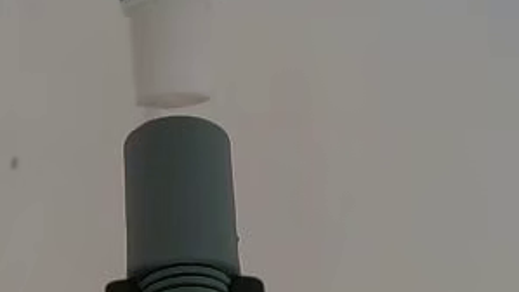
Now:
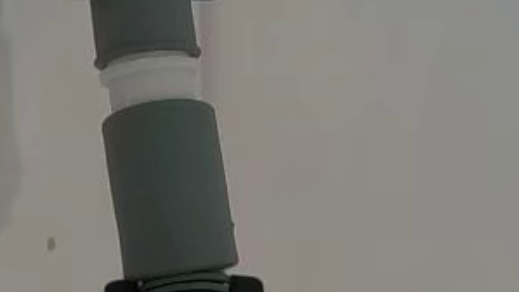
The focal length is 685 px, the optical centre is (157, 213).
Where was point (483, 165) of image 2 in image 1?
[406, 127]
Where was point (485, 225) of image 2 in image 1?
[401, 180]
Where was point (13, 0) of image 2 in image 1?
out of view
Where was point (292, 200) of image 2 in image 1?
[231, 143]
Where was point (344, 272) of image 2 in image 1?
[273, 213]
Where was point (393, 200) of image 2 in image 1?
[323, 151]
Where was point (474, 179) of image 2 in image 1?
[397, 139]
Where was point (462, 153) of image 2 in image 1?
[389, 115]
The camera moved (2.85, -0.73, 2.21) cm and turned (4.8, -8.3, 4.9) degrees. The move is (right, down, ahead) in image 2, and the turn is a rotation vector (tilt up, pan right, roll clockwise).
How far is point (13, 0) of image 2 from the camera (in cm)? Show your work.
In image 1: out of view, so can't triangulate
Depth ≈ 24.8 cm
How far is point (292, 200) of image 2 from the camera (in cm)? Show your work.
In image 1: (231, 143)
Lens distortion: small
Corrected for the turn = (231, 143) rotated by (-4.8, 8.3, -4.9) degrees = (329, 189)
Shift in x = 329 - 292 = 37 px
Pixels from centre = 329 - 157 = 172 px
Depth = (focal length * move right - pixels from centre * move ahead) / shift = (685 * 2.85 - 172 * 2.21) / 37 = (1952.25 - 380.12) / 37 = 1572.13 / 37 = 42.5 cm
